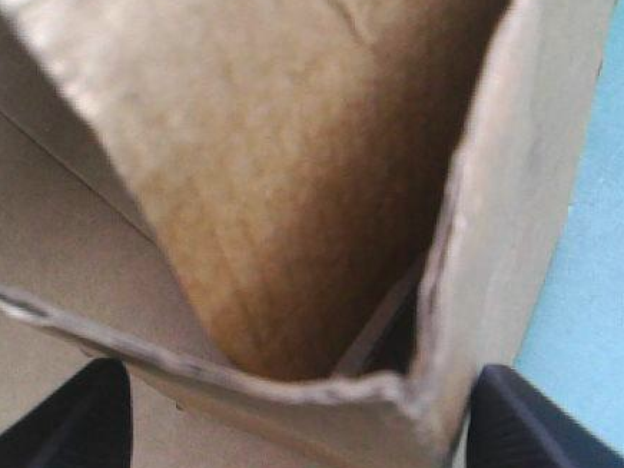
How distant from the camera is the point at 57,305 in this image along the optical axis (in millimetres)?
284

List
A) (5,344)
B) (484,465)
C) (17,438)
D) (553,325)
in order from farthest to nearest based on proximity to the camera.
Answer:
(5,344), (553,325), (484,465), (17,438)

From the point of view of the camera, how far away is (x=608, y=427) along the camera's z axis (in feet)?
0.74

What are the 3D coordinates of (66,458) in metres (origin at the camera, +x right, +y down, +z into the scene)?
(-0.032, 0.029, 0.091)

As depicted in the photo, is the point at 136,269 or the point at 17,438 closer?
the point at 17,438

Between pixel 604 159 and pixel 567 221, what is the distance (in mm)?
29

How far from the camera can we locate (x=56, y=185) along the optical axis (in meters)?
0.31

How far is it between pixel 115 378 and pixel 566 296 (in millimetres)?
180

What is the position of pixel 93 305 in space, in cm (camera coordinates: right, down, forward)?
(-8.7, 2.9, 28.2)

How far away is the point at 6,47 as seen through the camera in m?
0.35

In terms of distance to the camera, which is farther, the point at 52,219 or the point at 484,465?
the point at 52,219

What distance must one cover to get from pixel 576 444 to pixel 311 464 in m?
0.16

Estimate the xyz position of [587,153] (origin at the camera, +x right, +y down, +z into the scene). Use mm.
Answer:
(102, -30, 267)

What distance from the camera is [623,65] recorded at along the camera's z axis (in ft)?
0.92

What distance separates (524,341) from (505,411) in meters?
0.14

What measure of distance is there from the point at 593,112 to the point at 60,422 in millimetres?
239

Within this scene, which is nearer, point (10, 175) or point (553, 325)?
point (553, 325)

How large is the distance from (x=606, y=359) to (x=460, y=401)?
0.443 feet

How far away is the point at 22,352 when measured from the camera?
0.28 metres

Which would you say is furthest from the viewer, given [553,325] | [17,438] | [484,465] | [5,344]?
[5,344]

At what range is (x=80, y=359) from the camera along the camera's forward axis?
0.27 m

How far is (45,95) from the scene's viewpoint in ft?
1.10

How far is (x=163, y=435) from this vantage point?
0.25 meters
